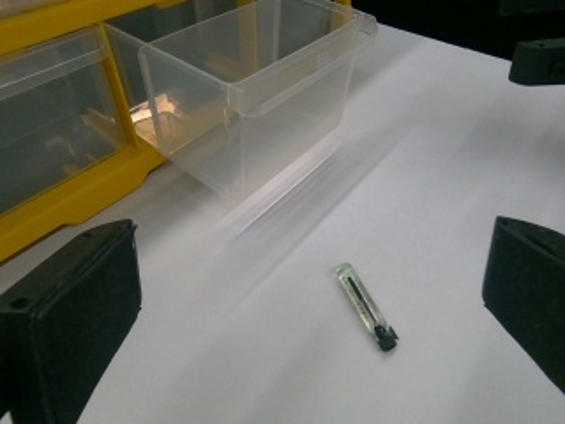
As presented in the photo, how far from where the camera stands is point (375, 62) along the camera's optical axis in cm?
40.4

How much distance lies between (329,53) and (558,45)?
0.121m

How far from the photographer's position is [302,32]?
0.258 m

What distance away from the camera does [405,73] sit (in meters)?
0.389

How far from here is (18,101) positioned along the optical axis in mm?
192

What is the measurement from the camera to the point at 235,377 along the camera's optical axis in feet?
0.600

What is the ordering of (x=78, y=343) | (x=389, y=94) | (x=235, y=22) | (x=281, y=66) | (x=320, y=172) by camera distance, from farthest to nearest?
(x=389, y=94) > (x=320, y=172) > (x=235, y=22) > (x=281, y=66) > (x=78, y=343)

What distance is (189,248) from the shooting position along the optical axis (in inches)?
9.24

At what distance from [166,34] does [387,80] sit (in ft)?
0.751

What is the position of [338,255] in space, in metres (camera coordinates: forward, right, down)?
(0.235, 0.034, 0.026)

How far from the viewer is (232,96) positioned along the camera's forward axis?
167 mm

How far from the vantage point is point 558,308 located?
0.251 feet

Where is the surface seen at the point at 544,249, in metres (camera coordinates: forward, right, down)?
(0.080, 0.054, 0.008)

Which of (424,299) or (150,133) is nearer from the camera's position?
(424,299)

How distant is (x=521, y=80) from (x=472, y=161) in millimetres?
88

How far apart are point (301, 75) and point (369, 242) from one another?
110 mm

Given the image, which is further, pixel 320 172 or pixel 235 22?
pixel 320 172

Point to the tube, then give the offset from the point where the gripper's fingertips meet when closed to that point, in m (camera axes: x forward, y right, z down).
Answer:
(364, 306), offset (0.093, 0.038, 0.043)
